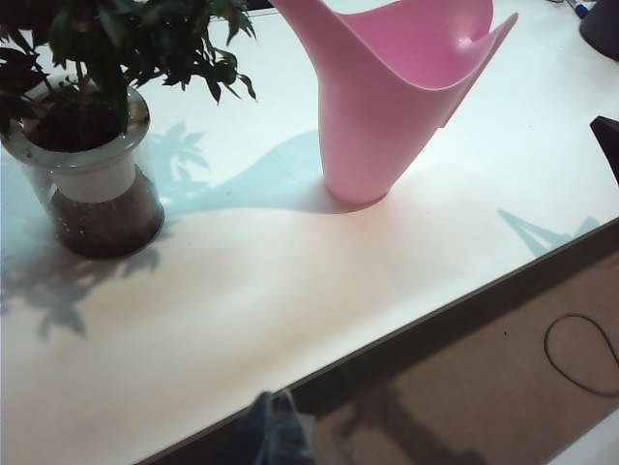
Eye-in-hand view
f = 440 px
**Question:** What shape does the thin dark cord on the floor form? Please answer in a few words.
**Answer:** A curved loop

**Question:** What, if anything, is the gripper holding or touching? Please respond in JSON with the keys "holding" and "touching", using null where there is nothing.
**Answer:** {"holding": null, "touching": null}

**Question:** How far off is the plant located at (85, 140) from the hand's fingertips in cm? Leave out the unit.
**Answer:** 32.7

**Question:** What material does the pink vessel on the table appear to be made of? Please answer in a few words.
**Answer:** Smooth plastic

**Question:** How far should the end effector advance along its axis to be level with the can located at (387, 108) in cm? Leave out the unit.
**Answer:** 31.3

